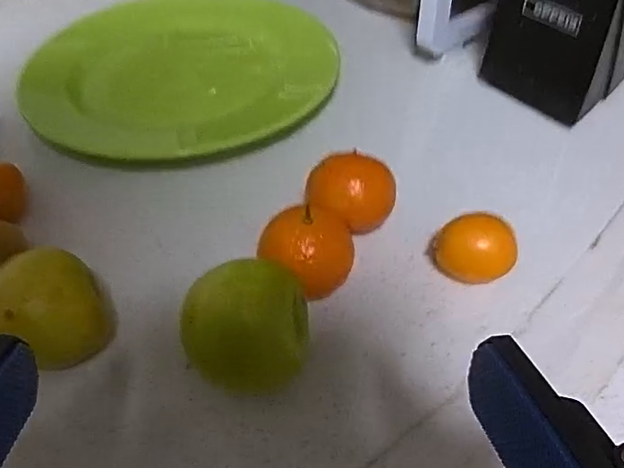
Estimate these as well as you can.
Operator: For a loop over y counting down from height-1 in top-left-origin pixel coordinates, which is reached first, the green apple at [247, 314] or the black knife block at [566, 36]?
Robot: The green apple
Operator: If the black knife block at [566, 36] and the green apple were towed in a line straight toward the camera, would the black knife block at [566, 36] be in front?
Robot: No
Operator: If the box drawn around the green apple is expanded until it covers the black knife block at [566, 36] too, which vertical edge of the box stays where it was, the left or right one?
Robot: Left
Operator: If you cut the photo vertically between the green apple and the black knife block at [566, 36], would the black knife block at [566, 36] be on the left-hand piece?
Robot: No
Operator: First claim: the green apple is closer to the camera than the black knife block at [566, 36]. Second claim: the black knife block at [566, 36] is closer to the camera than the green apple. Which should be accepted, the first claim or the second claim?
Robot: The first claim
